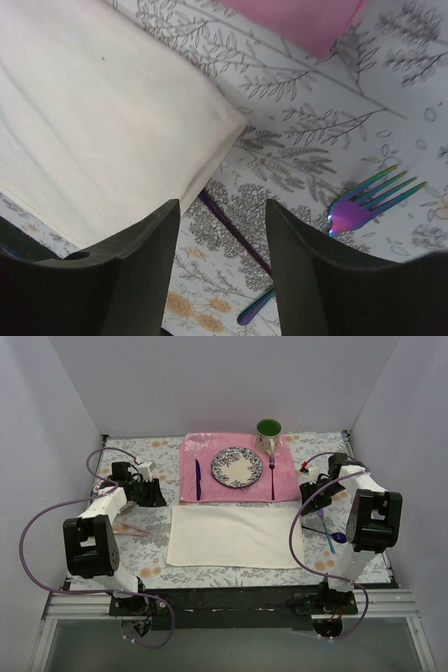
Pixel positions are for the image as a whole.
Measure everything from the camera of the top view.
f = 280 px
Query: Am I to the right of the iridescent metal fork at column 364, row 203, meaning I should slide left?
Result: no
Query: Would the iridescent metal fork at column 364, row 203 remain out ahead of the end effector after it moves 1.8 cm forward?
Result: no
